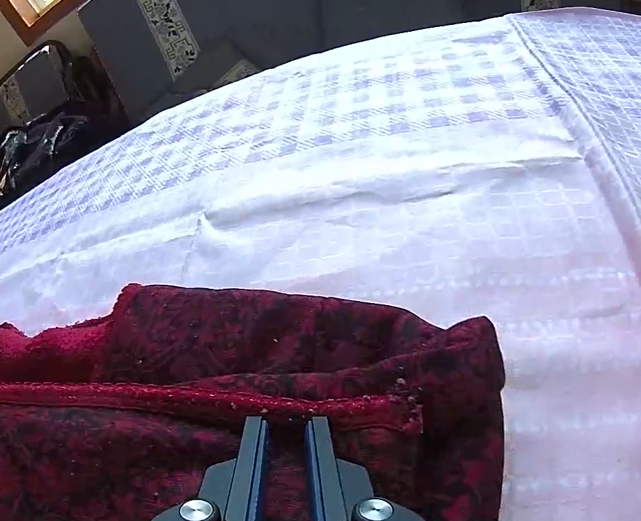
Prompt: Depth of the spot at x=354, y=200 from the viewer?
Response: approx. 228mm

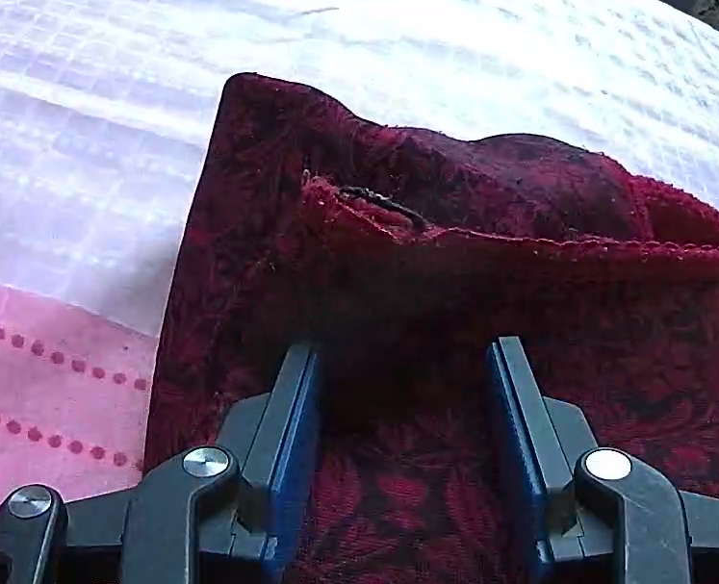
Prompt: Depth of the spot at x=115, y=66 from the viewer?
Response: approx. 194mm

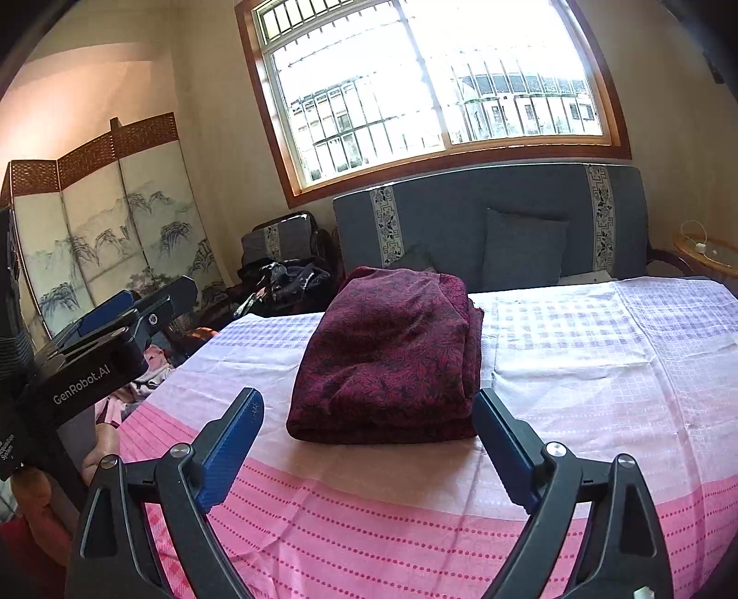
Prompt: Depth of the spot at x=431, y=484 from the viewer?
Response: approx. 222mm

